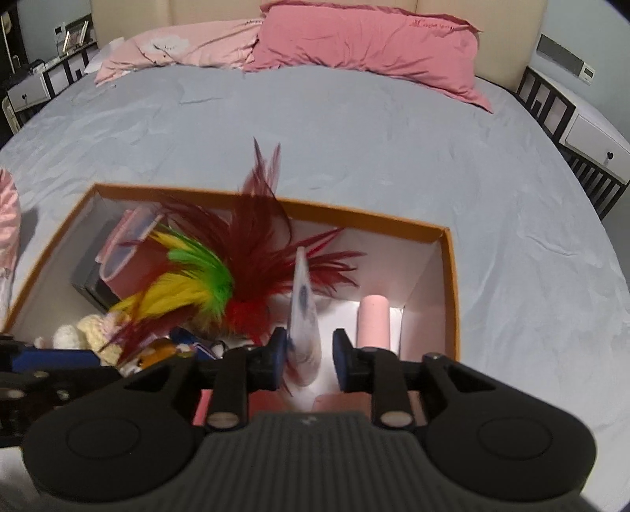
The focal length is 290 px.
* **can see the pink cylinder:** yes
* **the surface at (x=490, y=114) distance from the orange-rimmed box at (x=452, y=275) (mm):** 697
